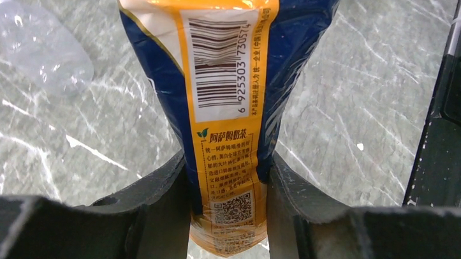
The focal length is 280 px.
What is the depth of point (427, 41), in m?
0.448
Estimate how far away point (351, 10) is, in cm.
46.7
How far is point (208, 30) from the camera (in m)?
0.068
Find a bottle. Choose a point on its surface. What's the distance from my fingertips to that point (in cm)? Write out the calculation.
Where the fingertips would meet: at (232, 152), depth ≈ 14.9 cm
Bottle: at (44, 51), depth ≈ 39.8 cm
Forward = object depth − fingertip depth = 39.8 − 14.9 = 24.9 cm
Right of the fingertips ≈ -28.5 cm
Down from the fingertips ≈ -11.8 cm
Total distance = √(forward² + right² + down²) = √(24.9² + (-28.5)² + (-11.8)²) = 39.6 cm
